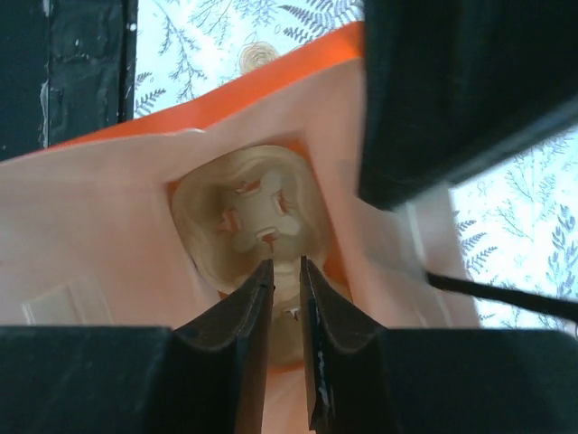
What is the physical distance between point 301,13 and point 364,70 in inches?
11.50

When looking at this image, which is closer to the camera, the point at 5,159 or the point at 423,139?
the point at 423,139

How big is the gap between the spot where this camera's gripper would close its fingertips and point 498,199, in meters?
0.308

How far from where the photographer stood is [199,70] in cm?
32.9

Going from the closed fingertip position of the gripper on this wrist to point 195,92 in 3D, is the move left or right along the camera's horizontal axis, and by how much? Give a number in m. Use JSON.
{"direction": "left", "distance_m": 0.087}

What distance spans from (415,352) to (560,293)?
451 mm

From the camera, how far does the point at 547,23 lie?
2.28 inches

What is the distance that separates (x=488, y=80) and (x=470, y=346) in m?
0.056

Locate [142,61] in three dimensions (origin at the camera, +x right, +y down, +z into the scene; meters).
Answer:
(-0.136, -0.146, 0.324)

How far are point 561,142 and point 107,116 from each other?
45.3cm

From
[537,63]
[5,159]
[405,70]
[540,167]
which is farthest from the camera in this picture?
[540,167]

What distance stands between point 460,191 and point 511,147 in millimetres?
318

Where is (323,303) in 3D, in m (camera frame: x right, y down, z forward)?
(0.009, 0.022, 0.095)

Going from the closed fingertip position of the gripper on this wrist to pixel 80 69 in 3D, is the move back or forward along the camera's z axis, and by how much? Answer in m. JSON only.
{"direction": "forward", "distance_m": 0.173}

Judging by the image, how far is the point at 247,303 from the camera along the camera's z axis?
3.73 inches

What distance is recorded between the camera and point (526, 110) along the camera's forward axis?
63 millimetres

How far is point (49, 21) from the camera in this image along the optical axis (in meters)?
0.316

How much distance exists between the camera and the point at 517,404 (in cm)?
2.9

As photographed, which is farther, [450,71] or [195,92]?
[195,92]

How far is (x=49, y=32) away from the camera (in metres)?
0.317

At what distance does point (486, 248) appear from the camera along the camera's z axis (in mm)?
367

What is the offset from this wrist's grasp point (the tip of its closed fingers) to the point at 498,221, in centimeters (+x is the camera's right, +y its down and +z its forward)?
(21.8, -1.8, 21.6)

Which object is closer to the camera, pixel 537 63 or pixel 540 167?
pixel 537 63

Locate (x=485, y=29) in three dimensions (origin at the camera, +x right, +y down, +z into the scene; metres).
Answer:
(0.036, -0.036, 0.065)

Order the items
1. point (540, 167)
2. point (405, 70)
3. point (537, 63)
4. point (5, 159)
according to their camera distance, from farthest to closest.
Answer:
point (540, 167)
point (5, 159)
point (405, 70)
point (537, 63)

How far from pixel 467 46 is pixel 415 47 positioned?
0.46 inches

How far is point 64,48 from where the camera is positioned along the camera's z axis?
319 mm
